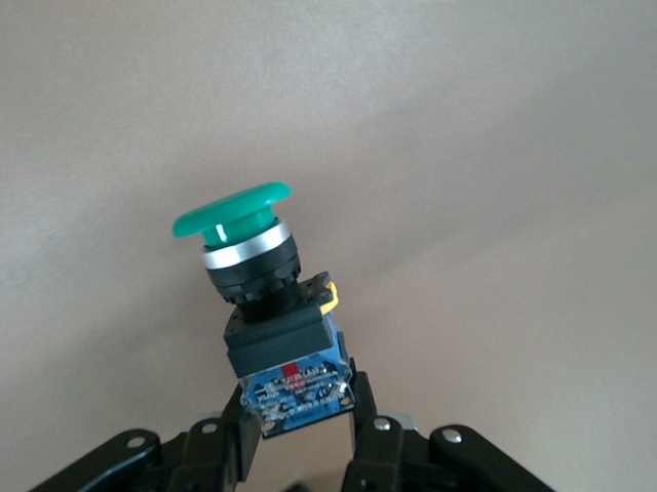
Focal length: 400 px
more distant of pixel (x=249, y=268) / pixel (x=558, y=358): pixel (x=558, y=358)
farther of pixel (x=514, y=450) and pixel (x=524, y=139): pixel (x=514, y=450)
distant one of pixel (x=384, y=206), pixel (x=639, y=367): pixel (x=639, y=367)
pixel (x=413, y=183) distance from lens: 9 inches
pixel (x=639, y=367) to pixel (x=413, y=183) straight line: 9 inches
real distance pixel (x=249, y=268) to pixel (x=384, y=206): 5 inches
